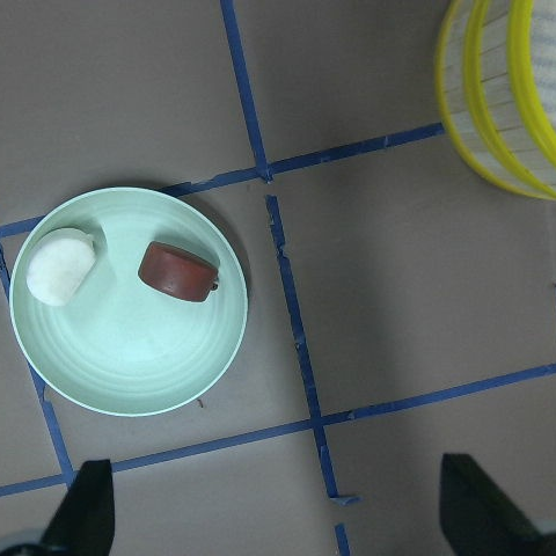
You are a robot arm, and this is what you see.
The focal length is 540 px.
the plate @ 131,350 broader than 40 cm
Answer yes or no.
=> No
